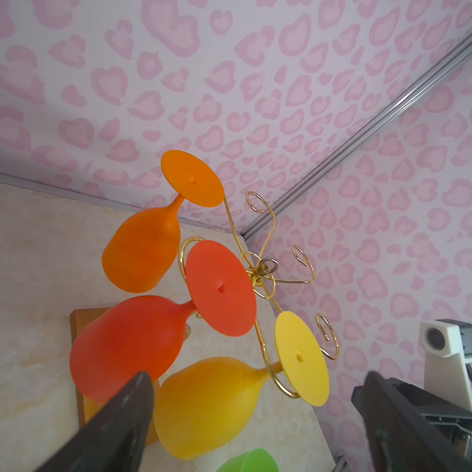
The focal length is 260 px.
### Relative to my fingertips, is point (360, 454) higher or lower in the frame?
Point (360, 454) is lower in the frame.

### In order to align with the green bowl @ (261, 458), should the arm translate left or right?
Right, judging by the image.

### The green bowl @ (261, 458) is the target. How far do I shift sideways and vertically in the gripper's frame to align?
Move 1.2 cm right and 33.7 cm down.

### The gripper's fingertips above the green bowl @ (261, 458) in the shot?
Yes.

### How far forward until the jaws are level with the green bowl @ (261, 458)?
Approximately 13.8 cm.

